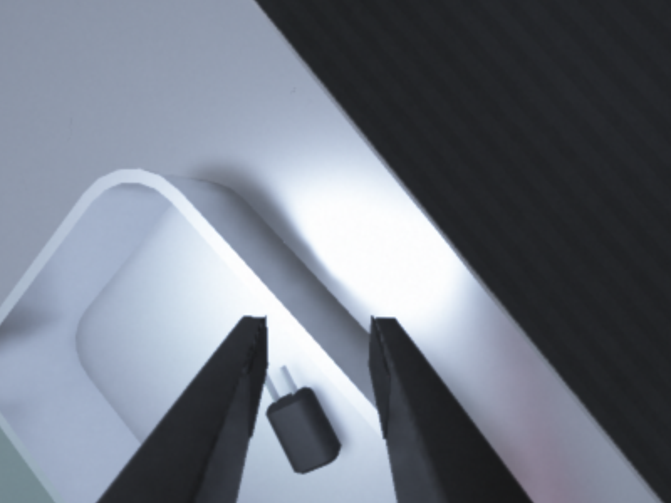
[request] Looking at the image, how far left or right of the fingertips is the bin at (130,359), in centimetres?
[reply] 12.8 centimetres left, roughly.
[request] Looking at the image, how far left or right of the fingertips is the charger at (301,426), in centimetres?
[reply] 1.1 centimetres left, roughly.
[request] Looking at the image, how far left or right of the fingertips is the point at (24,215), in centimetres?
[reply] 21.4 centimetres left, roughly.
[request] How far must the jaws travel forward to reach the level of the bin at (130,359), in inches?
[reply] Estimated 5.6 inches.
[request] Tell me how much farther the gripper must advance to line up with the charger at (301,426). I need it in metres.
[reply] I'd say 0.082 metres.
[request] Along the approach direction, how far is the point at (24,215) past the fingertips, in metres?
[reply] The point at (24,215): 0.193 metres.
